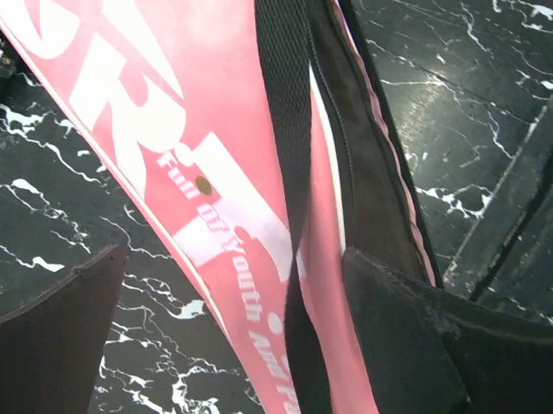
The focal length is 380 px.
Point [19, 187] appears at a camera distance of 12.5 inches.
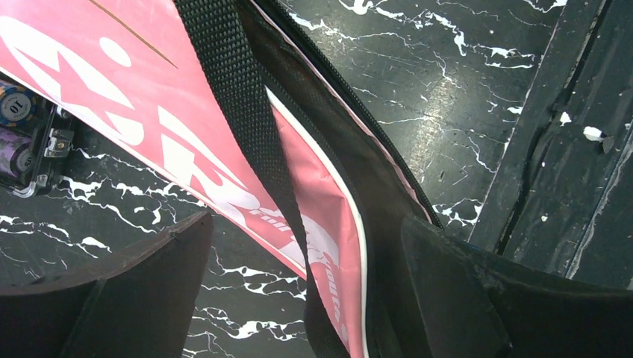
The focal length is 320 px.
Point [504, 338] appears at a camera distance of 2.8 inches.
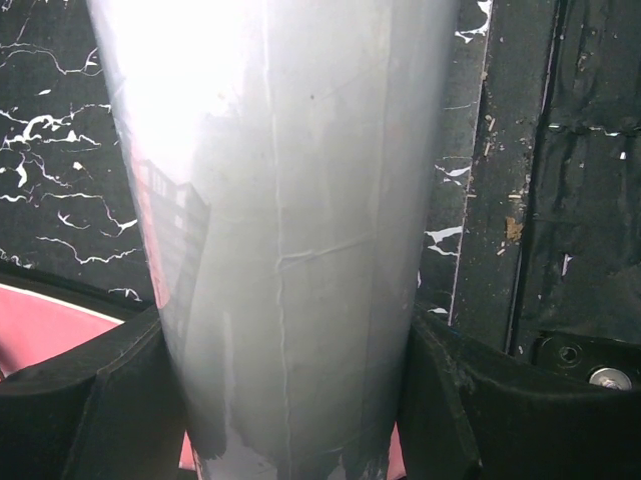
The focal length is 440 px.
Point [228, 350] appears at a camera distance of 3.1 inches.
